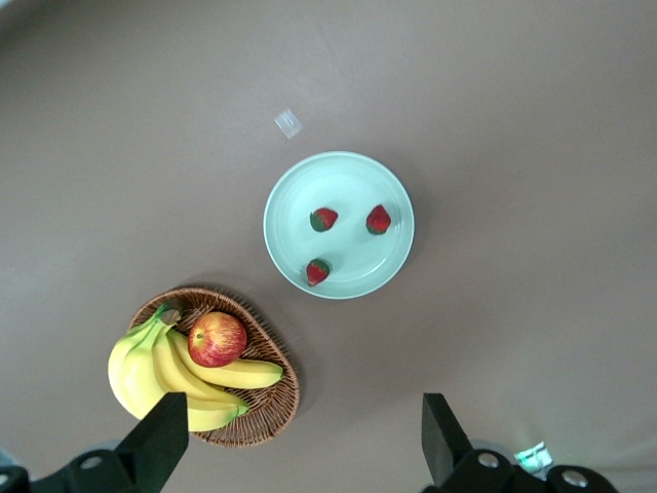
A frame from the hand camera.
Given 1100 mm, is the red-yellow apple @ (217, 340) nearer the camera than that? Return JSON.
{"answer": true}
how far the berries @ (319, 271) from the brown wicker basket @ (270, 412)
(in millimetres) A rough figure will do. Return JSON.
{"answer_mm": 254}
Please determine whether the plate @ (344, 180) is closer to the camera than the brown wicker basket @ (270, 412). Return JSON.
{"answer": true}
